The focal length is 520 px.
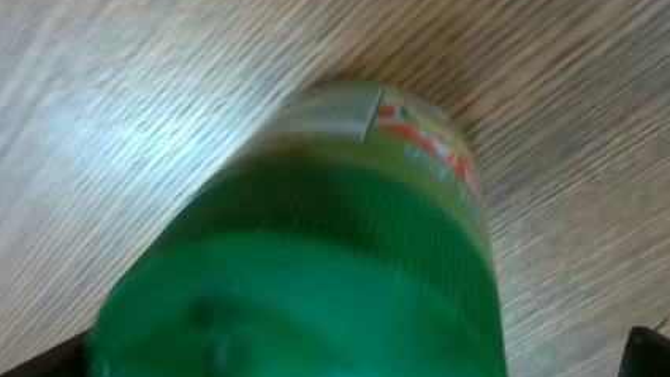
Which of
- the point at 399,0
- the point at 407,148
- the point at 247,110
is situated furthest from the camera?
the point at 247,110

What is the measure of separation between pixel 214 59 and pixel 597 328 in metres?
0.145

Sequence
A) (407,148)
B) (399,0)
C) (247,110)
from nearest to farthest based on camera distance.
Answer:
(407,148) → (399,0) → (247,110)

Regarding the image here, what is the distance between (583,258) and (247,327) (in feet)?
0.388

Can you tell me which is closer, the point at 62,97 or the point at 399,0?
the point at 399,0

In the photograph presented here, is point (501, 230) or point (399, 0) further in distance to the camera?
point (501, 230)

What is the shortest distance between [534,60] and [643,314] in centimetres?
9.0

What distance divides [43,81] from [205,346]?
12.6 centimetres

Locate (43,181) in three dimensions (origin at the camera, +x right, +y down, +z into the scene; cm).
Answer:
(-9.7, -0.3, 17.9)

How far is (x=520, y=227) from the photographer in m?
0.151

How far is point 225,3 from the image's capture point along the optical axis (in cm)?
14.0

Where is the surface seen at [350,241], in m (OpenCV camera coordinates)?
(0.002, 0.007, 0.072)

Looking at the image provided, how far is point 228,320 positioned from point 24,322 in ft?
0.582

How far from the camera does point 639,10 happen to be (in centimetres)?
12.0

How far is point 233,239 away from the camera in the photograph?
7.1 cm

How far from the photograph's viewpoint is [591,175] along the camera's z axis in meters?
0.140

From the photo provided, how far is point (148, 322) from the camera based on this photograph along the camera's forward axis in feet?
0.248

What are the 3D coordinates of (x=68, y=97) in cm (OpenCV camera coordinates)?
(-8.2, -2.8, 16.3)

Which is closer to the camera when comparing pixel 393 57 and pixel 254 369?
pixel 254 369

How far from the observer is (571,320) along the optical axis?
0.531 ft

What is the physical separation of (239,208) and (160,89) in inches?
3.62

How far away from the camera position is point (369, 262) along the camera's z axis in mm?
71

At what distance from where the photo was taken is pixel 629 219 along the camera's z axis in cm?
14.3
